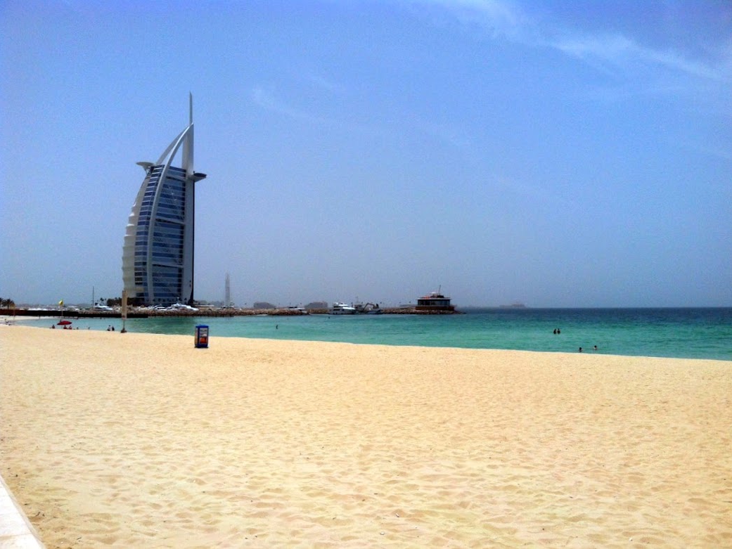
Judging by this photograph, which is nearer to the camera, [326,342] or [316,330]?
[326,342]

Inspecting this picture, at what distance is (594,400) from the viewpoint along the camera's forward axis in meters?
10.3

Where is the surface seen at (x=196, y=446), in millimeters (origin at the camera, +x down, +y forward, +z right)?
(2140, 6312, -2099)

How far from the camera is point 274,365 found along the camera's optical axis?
15429mm

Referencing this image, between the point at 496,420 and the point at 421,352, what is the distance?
490 inches

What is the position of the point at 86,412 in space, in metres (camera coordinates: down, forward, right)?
(2.17, 7.94, -4.36)

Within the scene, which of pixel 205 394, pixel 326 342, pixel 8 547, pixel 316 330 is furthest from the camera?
pixel 316 330

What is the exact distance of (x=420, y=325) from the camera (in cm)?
7368

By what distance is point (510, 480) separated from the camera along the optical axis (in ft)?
17.6

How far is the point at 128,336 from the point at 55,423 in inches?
1006

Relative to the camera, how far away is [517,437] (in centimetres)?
714

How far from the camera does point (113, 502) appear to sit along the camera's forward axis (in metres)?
4.40

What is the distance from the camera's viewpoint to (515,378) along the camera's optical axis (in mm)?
13112

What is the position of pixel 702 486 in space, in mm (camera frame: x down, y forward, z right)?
(2204, 5273, 3481)

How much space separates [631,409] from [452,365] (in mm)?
6958

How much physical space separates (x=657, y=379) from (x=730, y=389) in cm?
173

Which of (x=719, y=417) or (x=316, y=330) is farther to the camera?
(x=316, y=330)

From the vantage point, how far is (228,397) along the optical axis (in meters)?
9.78

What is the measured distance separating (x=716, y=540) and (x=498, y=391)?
6.97 meters

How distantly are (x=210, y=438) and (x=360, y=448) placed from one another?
1.99m

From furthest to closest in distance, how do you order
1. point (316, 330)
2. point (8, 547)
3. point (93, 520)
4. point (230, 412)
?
point (316, 330)
point (230, 412)
point (93, 520)
point (8, 547)

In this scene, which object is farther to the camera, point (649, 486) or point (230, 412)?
point (230, 412)

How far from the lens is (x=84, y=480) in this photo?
16.1 feet
